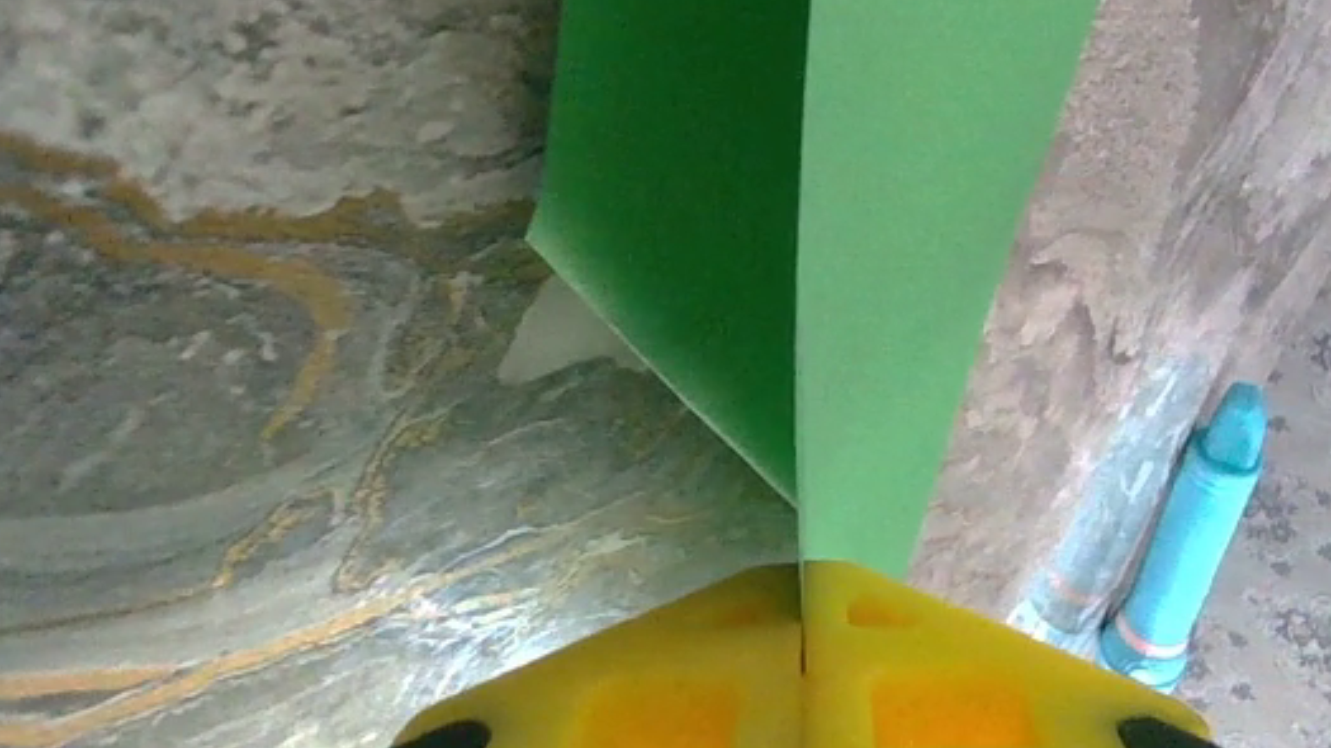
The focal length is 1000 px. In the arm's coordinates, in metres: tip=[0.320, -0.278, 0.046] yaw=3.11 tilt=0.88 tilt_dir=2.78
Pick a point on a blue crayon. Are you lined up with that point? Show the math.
Blue crayon: at (1187, 523)
Going straight down, the gripper lands at: (588, 448)
Gap right in the image: about 0.292 m
Gap up in the image: about -0.317 m
Image right, in the arm's axes = (cos(yaw), sin(yaw)) = (cos(3.11), sin(3.11)) = (-1.000, 0.032)
Image up, in the arm's axes = (-sin(yaw), cos(yaw)) = (-0.032, -1.000)
Move = gap right * image right + gap up * image up = 0.292 * (-1.000, 0.032) + (-0.317) * (-0.032, -1.000) = (-0.282, 0.326) m
Goal = tip + move = (0.320, -0.278) + (-0.282, 0.326) = (0.038, 0.048) m
Distance to move = sqrt((-0.282)^2 + 0.326^2) = 0.431 m
Lined up (within 0.02 m)? 0.431 >= 0.02, so no
